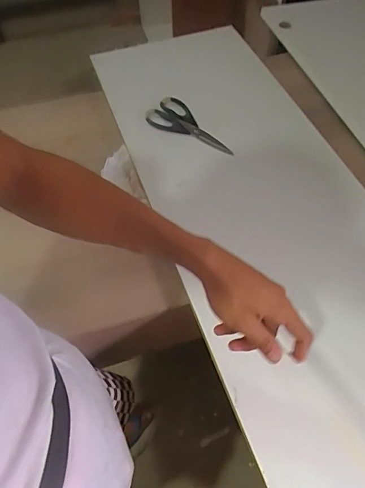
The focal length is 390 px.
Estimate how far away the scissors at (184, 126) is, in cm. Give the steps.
Edges: (146, 121), (233, 153)
Real span across the view ≈ 19.5 cm
Span in pixels = sqrt((233 - 146)^2 + (153 - 121)^2) = 93 px
Distance from the camera = focal length * real span / span in pixels = 390 * 19.5 / 93 = 81.8 cm
